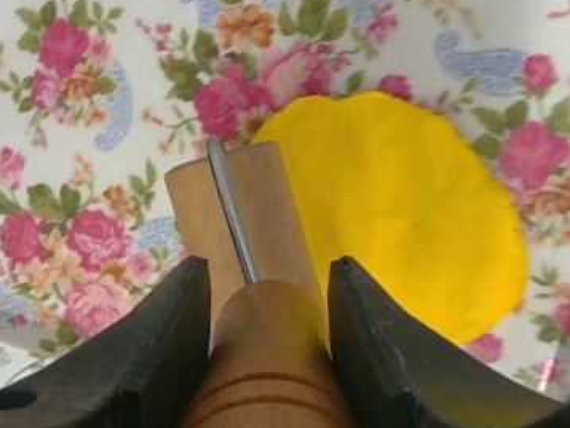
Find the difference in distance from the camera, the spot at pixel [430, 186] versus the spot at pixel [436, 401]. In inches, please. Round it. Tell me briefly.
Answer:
7 inches behind.
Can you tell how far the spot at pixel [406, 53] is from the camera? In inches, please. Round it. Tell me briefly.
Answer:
About 11 inches from the camera.
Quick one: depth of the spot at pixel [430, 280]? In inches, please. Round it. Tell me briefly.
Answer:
Somewhere near 11 inches.
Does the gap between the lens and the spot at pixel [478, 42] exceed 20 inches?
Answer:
no
